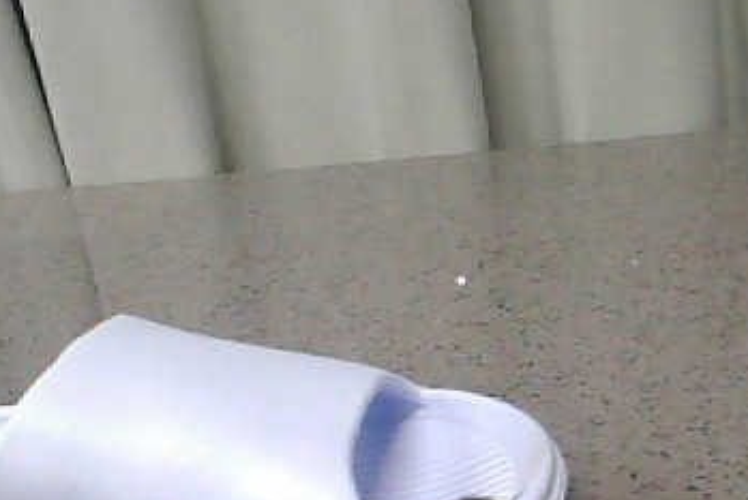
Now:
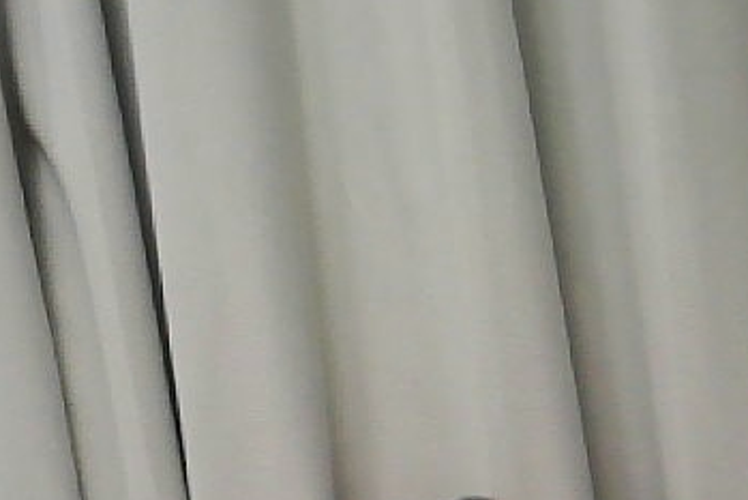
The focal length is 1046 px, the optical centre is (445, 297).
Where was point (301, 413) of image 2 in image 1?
[164, 25]
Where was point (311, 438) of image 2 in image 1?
[179, 54]
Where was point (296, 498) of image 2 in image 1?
[169, 120]
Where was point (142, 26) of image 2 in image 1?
out of view
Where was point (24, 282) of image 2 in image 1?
out of view
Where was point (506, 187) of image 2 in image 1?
out of view
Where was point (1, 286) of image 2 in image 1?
out of view
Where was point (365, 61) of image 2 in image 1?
out of view
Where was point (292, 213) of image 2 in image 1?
out of view
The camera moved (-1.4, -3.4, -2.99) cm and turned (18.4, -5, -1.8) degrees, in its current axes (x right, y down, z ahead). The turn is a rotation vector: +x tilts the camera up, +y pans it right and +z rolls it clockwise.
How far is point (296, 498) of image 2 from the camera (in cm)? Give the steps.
Same point in image 1: (169, 120)
Lens distortion: small
Without the rotation = (169, 120) rotated by (-18.4, 5, 1.8) degrees = (266, 452)
Shift in y = 452 - 498 = -46 px
Pixels from centre = 452 - 297 = 155 px
Depth = (focal length * move down - pixels from centre * move ahead) / shift = (1046 * (-3.4) - 155 * (-2.99)) / (-46) = (-3556.4 - (-463.45)) / (-46) = -3092.95 / (-46) = 67.2 cm
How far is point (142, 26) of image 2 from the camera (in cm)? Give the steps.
Same point in image 1: out of view, so can't triangulate
Depth: about 67.5 cm
